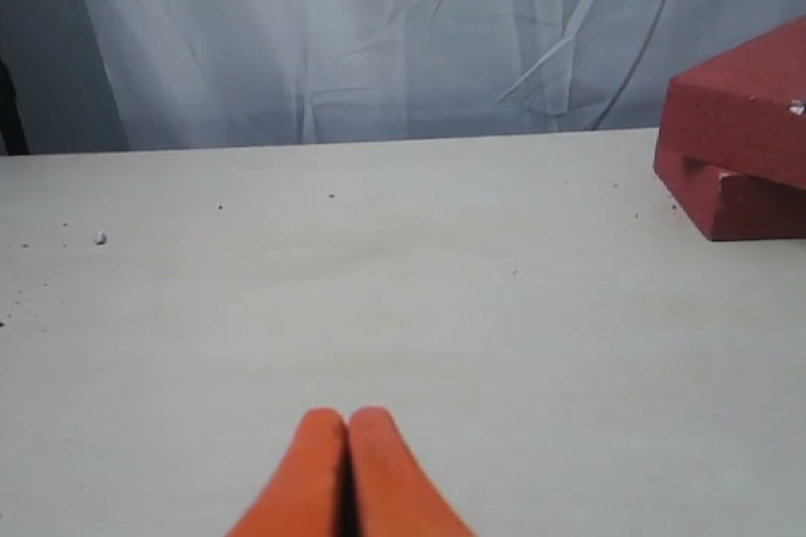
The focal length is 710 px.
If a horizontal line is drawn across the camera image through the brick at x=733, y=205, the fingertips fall below it.
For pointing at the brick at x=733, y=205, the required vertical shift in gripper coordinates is down.
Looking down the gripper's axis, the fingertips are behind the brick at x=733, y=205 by 35.6 centimeters.
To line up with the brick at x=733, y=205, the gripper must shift right.
